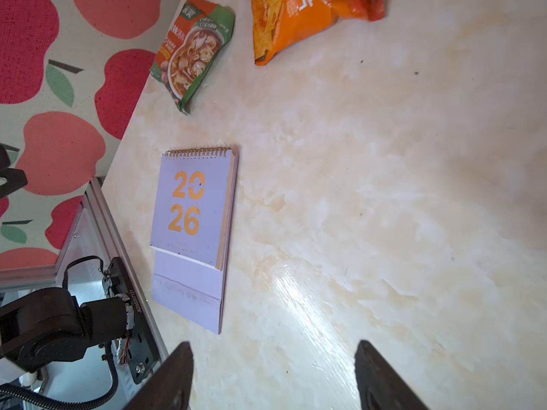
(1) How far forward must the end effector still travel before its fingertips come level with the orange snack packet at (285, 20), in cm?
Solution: 23.8 cm
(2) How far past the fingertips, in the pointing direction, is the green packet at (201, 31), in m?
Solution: 0.354 m
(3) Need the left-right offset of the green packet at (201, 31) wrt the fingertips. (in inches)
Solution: 4.0 in left
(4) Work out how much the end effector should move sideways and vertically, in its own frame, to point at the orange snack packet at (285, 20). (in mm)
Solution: 12 mm right and 138 mm up
